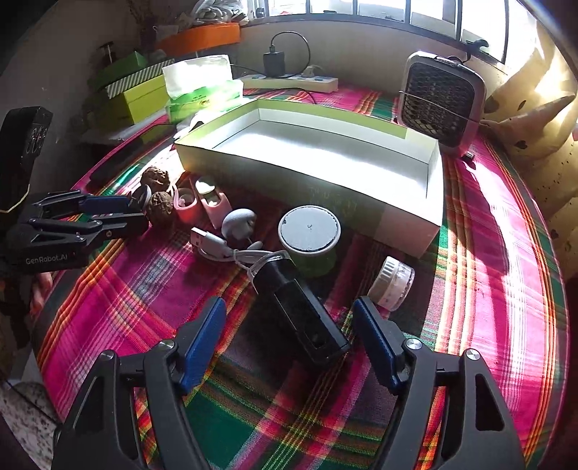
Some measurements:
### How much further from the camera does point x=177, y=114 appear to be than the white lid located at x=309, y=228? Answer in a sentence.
Taking the white lid located at x=309, y=228 as the reference, point x=177, y=114 is farther away by 17.7 centimeters.

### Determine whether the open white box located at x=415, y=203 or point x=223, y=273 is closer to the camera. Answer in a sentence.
Looking at the open white box located at x=415, y=203 and point x=223, y=273, what sits nearer the lens is point x=223, y=273.

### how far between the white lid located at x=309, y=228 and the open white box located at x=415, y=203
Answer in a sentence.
distance from the white lid located at x=309, y=228 to the open white box located at x=415, y=203 is roughly 11.5 centimeters

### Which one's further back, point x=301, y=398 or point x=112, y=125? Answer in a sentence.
Of point x=301, y=398 and point x=112, y=125, the one farther from the camera is point x=112, y=125.

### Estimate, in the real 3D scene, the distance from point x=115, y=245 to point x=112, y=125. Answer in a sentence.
Going straight from point x=115, y=245 to point x=112, y=125 covers 56.4 centimeters.

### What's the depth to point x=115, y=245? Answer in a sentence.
Point x=115, y=245 lies at roughly 16.0 centimeters from the camera.

